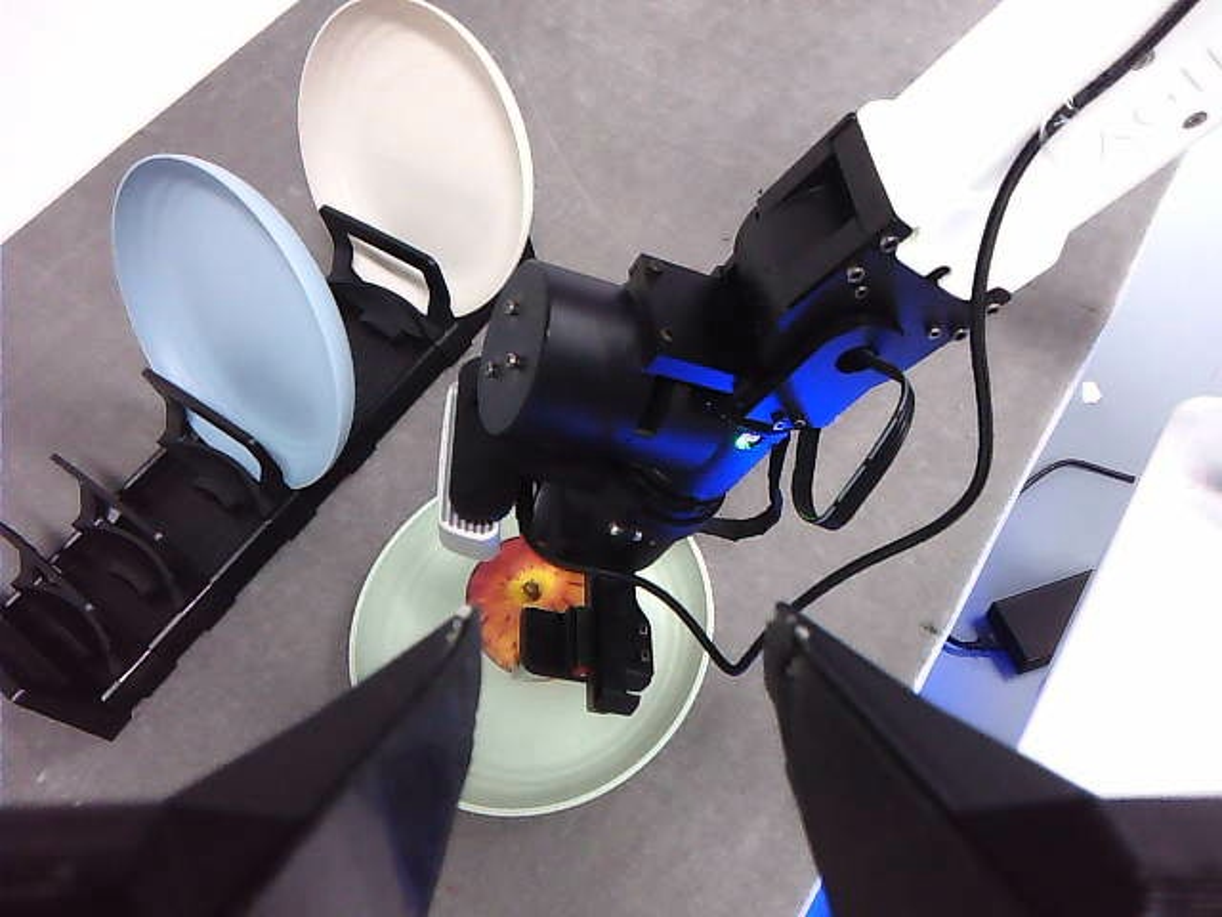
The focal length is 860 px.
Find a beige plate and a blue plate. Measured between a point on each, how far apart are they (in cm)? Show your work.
Beige plate: at (411, 125), depth ≈ 56.8 cm
Blue plate: at (231, 316), depth ≈ 52.9 cm
Offset in the image plane ≈ 16.5 cm
Depth offset = 56.8 - 52.9 = 3.9 cm
Total distance = √(offset in the image plane² + depth offset²) = √(16.5² + 3.9²) = 17.0 cm
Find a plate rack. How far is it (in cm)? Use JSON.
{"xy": [174, 554], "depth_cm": 53.2}
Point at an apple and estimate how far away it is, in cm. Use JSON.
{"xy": [506, 583], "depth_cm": 46.1}
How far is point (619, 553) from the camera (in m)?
0.33
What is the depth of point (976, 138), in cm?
22.8
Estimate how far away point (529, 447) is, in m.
0.28
